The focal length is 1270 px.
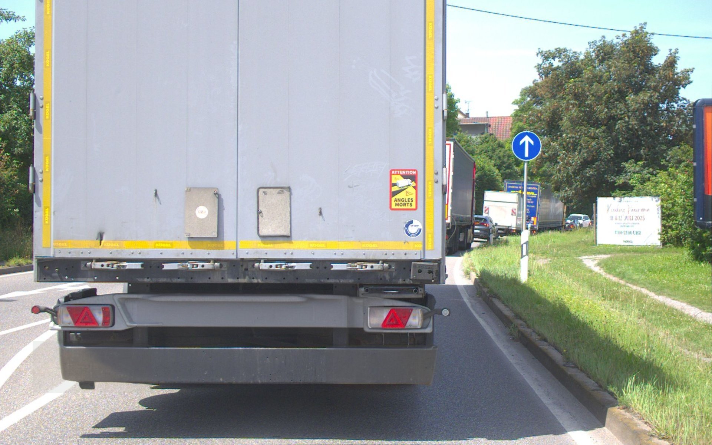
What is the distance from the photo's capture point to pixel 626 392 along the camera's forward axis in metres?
8.79

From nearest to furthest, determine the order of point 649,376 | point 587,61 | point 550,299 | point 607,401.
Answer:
point 607,401, point 649,376, point 550,299, point 587,61

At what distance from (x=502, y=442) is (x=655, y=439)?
0.99 meters

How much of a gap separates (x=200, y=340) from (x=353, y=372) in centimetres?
131

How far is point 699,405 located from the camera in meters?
8.25

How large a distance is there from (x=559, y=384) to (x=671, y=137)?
4102 cm

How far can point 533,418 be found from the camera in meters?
8.99

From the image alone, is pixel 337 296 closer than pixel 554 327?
Yes

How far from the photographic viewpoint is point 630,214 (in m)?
47.2

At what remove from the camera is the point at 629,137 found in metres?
50.6

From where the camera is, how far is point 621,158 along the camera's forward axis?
50644 mm

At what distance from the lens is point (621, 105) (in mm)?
51401

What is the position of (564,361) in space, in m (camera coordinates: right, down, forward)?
(1.87, 1.26, 11.27)

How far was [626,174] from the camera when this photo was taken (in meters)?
50.3

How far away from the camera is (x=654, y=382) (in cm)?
943

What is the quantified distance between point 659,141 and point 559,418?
42586 millimetres

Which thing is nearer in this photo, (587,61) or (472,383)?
(472,383)

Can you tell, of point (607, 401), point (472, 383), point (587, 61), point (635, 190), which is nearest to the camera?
point (607, 401)

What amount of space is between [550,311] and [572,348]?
4640 mm

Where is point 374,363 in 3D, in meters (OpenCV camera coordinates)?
(0.13, 0.89, 7.82)

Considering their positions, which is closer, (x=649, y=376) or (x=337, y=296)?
(x=649, y=376)

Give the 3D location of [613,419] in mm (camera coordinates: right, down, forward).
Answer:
(1734, 1336, 8468)

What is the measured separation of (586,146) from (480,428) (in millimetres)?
44303
